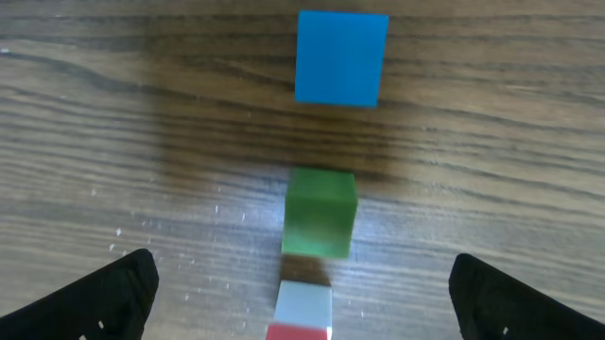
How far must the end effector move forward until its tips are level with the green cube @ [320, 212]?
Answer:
1.8 centimeters
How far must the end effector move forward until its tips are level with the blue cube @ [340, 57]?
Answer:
2.4 centimeters
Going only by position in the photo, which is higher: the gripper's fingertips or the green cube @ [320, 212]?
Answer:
the green cube @ [320, 212]
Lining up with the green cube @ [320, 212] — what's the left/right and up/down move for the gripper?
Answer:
right 0.6 centimeters, then up 0.9 centimeters
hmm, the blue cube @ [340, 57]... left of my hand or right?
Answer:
right
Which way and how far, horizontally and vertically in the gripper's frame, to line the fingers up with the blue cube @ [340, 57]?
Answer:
right 1.1 centimeters, then up 6.1 centimeters
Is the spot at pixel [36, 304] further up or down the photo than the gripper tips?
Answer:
down
